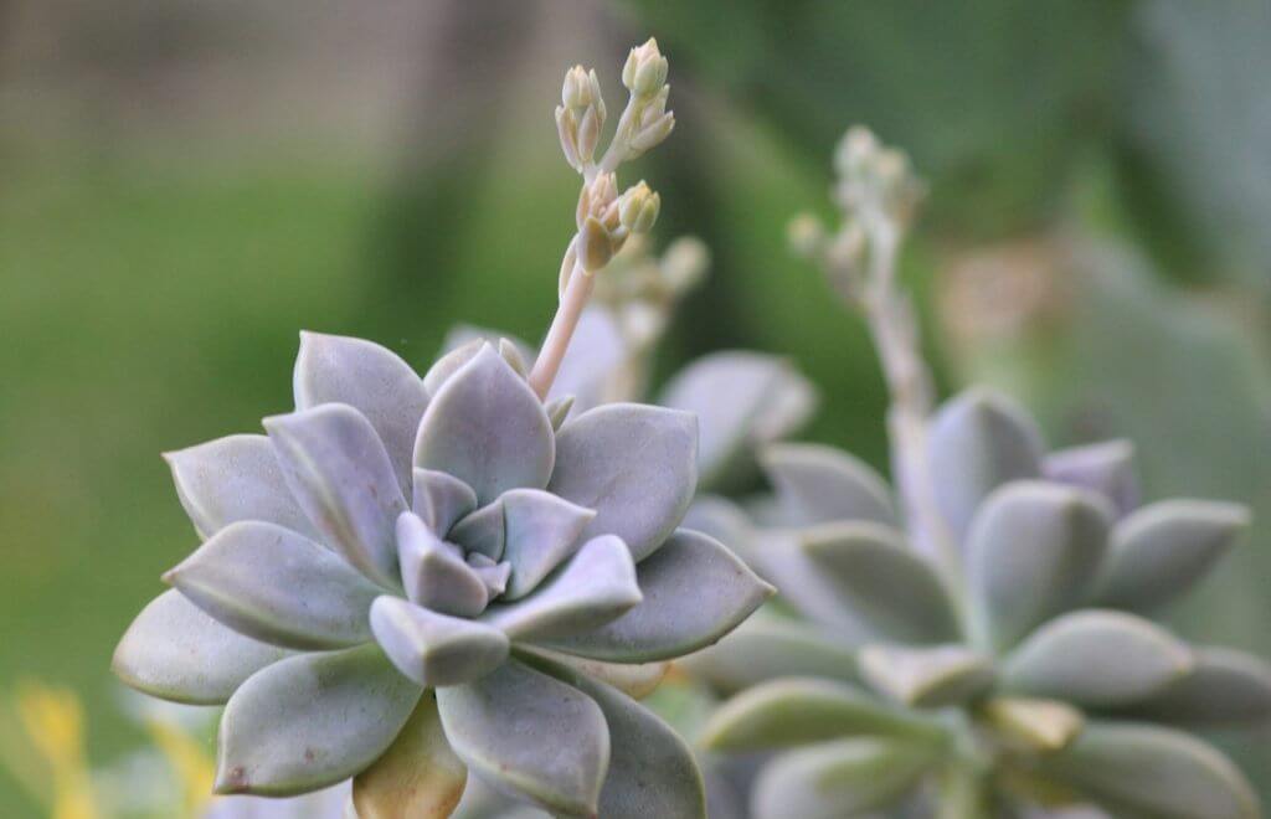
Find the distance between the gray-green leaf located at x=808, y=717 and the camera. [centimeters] 46.4 centimeters
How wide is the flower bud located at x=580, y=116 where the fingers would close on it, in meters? 0.007 meters
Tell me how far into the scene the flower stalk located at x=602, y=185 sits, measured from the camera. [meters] 0.331 meters
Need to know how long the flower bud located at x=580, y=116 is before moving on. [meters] 0.015 meters
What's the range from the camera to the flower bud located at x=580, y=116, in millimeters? 335 millimeters
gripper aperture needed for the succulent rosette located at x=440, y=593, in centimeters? 8.5 centimeters
